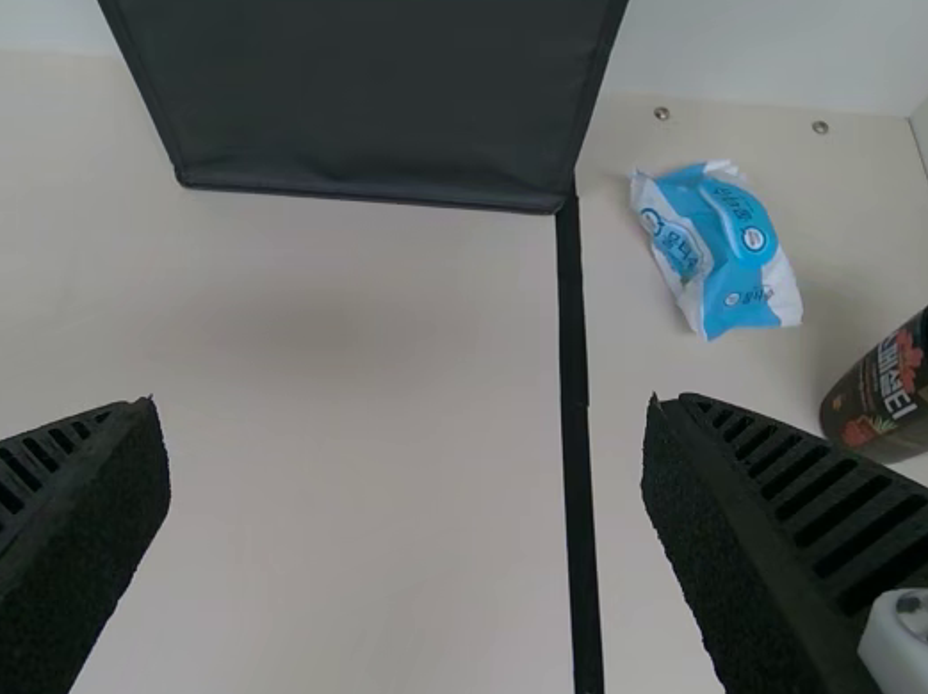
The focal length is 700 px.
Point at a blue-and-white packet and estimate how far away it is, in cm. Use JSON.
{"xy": [716, 251], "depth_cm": 46.5}
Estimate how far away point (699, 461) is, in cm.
9.3
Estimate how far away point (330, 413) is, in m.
0.456
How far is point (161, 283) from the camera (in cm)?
48.7
